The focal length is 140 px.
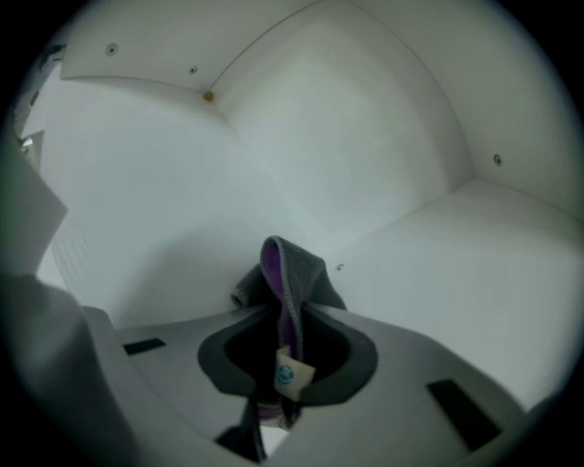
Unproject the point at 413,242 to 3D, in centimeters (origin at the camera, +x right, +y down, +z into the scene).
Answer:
(15.2, 1.2, 14.3)

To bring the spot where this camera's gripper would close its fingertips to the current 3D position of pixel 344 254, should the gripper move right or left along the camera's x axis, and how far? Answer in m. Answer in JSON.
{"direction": "right", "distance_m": 0.089}

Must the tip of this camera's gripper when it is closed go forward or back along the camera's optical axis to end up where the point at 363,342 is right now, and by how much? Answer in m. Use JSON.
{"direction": "back", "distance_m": 0.057}

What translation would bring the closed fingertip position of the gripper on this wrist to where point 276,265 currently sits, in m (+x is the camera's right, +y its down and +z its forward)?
(-0.007, -0.027, 0.001)

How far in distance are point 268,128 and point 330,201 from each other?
0.148m

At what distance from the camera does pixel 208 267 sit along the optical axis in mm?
96

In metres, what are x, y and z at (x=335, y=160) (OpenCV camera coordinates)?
(0.058, -0.102, 0.175)

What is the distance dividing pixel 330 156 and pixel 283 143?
73mm

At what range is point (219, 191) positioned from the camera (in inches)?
5.22

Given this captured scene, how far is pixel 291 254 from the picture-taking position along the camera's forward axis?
10.7 centimetres

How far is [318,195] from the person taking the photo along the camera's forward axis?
0.674ft

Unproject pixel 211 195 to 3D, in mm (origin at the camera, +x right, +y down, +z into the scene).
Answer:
(-82, -37, 123)

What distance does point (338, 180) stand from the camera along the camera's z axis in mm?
186

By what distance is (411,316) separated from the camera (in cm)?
8.2

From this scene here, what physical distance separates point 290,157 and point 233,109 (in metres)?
0.135

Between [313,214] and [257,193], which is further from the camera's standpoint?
[313,214]

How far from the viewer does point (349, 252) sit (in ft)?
0.696

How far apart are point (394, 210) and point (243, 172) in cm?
22.5

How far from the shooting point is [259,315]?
0.259ft

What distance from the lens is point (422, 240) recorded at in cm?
13.5

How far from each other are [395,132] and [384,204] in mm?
102

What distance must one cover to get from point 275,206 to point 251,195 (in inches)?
1.67

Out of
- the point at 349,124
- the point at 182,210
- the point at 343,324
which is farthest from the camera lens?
the point at 349,124

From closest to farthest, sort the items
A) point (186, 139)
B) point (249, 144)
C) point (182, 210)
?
point (182, 210), point (186, 139), point (249, 144)

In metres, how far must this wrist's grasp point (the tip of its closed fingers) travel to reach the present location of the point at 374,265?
0.123

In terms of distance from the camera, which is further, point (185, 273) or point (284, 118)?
point (284, 118)

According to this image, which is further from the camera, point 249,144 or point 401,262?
point 249,144
